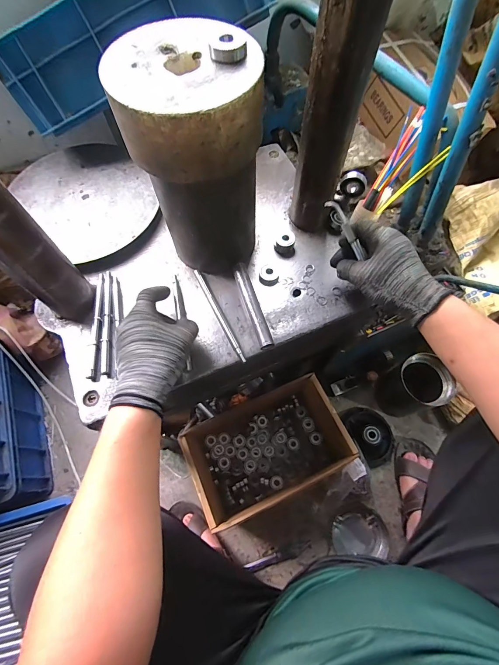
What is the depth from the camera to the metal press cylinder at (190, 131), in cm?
38.8
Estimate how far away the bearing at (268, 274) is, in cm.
48.8
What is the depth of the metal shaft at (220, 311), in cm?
46.1
